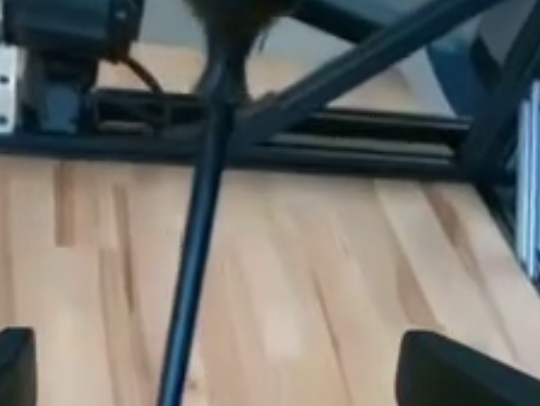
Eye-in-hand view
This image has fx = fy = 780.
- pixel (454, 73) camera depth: 76.2 centimetres
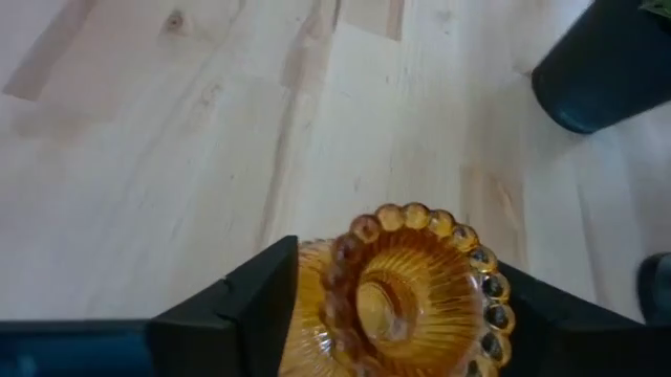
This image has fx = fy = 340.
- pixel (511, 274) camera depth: 7.9 centimetres
